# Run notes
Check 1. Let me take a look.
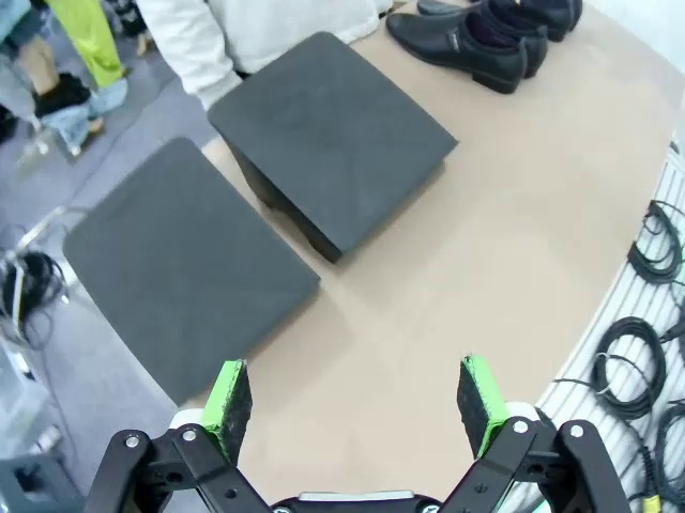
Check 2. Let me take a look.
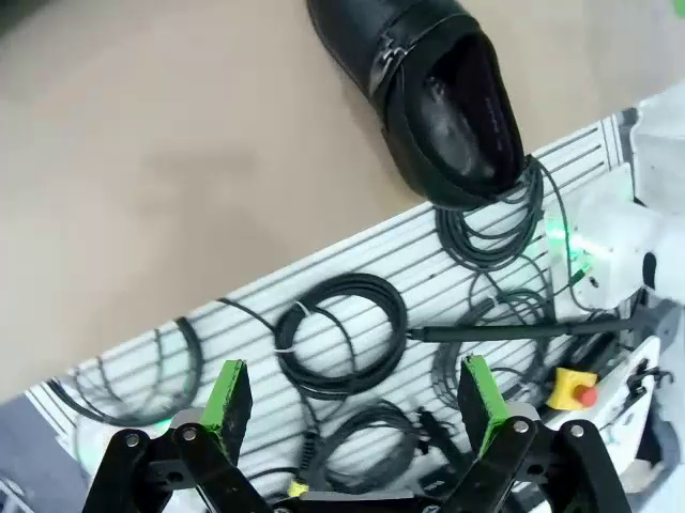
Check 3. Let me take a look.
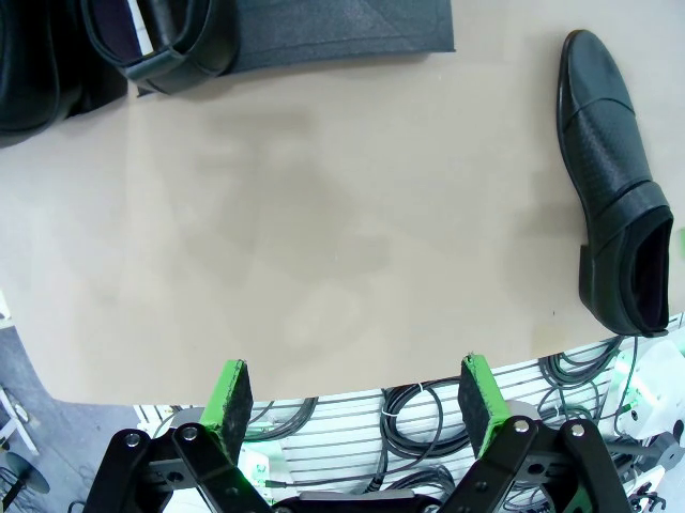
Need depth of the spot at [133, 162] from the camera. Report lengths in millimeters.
290 millimeters
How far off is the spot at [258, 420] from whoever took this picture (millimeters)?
537 millimeters
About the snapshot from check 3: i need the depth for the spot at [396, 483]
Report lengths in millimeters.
574 millimeters
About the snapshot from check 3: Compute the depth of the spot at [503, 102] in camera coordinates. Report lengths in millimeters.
284 millimeters
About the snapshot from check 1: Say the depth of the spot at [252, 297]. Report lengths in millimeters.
404 millimeters
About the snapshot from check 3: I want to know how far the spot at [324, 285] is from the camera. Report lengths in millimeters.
330 millimeters
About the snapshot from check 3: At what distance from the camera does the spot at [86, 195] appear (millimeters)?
295 millimeters
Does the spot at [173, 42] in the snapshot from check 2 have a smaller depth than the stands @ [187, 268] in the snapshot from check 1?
yes
